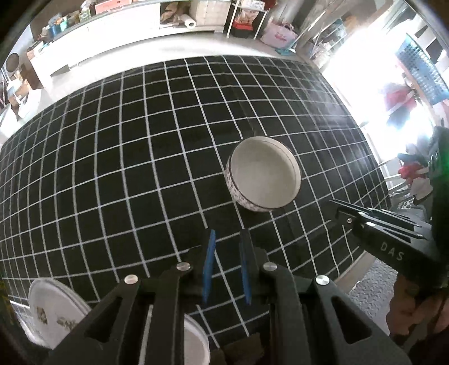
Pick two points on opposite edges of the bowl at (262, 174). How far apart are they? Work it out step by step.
Actual size ≈ 9.8 cm
Edge pixels: (250, 137), (274, 209)
Size in pixels = √((274 - 250)² + (209 - 137)²) = 76 px
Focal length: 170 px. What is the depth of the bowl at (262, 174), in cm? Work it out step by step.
Distance from the camera = focal length · actual size / size in pixels = 170 · 9.8 / 76 = 21.9 cm
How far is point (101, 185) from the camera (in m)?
0.209
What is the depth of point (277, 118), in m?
0.320
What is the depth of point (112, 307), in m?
0.046
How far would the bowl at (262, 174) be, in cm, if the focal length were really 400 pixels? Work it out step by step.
Distance from the camera = focal length · actual size / size in pixels = 400 · 9.8 / 76 = 51.6 cm
